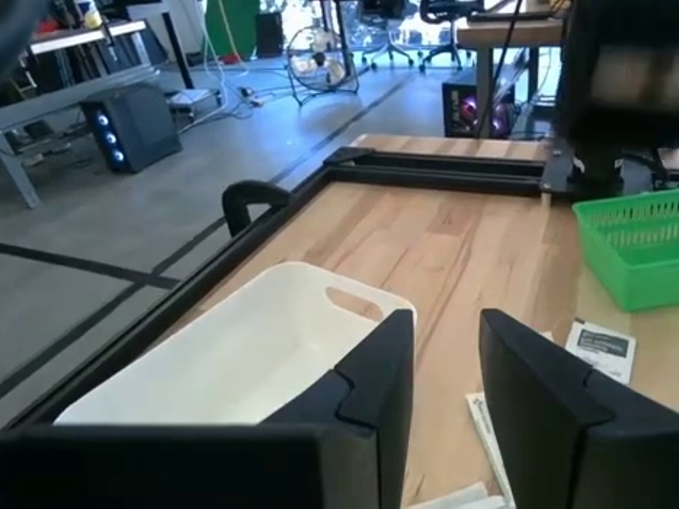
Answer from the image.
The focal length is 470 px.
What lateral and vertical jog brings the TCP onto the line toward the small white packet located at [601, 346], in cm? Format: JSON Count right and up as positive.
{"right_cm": 14.8, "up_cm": -14.8}
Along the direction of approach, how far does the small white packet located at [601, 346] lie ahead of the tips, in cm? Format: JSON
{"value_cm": 23.8}
